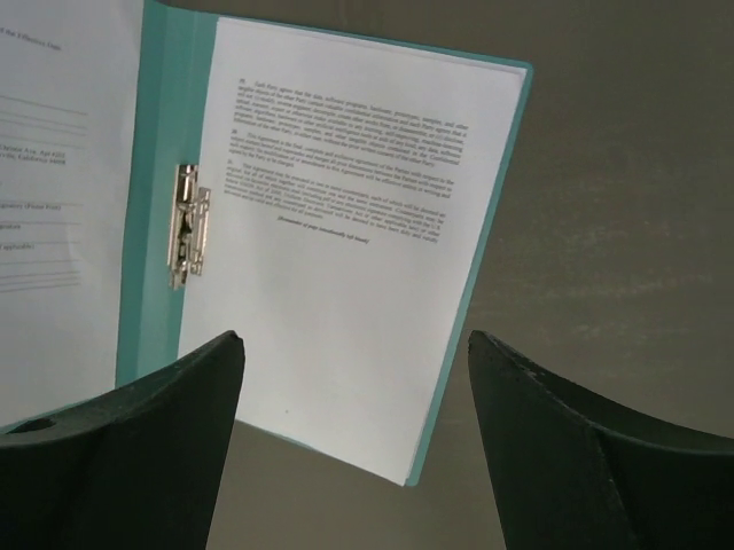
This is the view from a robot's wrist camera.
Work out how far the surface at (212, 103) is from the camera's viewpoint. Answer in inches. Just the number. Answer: 12.8
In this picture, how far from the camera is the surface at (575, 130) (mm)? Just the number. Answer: 264
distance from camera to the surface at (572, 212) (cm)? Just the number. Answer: 27.3
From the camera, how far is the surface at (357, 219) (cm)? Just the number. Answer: 31.2
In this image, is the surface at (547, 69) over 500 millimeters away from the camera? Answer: No.
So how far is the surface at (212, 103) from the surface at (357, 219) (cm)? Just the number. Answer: 13.8
